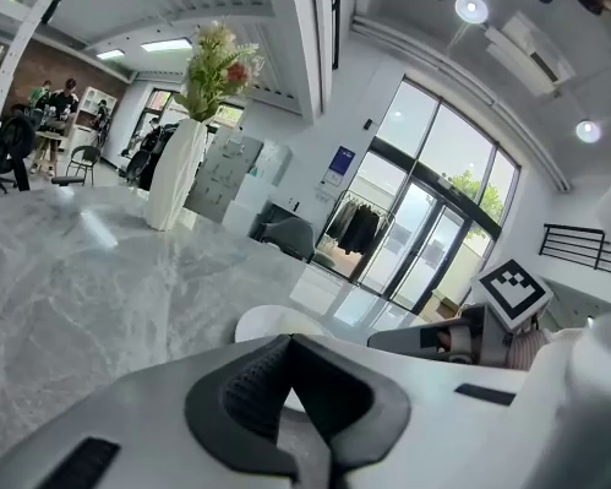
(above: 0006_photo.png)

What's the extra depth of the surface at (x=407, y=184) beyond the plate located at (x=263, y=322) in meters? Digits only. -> 3.04
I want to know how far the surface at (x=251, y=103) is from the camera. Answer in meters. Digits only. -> 2.97
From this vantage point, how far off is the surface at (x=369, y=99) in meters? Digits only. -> 2.84
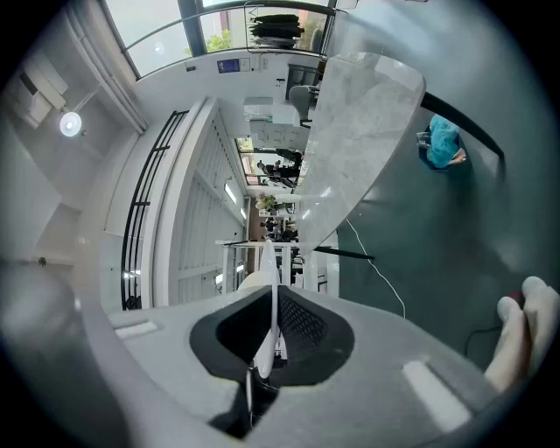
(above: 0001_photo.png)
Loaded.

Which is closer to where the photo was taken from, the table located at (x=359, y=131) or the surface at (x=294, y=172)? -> table located at (x=359, y=131)
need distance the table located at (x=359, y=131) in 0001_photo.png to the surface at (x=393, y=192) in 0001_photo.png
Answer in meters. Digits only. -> 0.92
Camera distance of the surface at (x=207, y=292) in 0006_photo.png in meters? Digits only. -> 0.23
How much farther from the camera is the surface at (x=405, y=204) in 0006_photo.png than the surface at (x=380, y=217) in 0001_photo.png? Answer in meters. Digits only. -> 2.33
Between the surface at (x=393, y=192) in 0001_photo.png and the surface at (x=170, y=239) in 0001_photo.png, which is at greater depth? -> surface at (x=170, y=239) in 0001_photo.png
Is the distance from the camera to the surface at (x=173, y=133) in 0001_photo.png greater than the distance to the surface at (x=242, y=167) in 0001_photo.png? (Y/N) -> N
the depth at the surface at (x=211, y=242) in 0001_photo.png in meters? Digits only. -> 3.43
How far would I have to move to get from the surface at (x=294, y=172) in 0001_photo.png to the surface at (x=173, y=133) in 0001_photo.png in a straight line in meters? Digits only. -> 3.33
